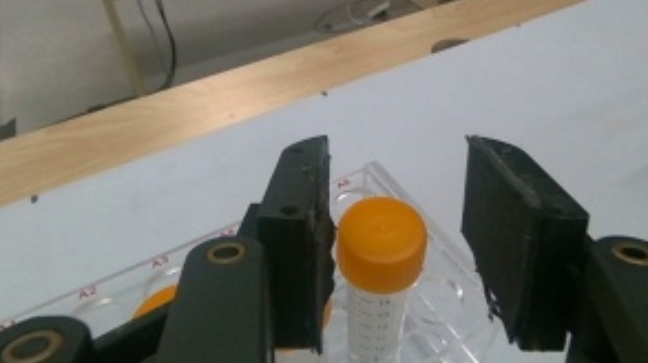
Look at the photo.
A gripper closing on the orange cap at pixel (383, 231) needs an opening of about 1.7 cm.
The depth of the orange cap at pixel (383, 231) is 9.4 cm.
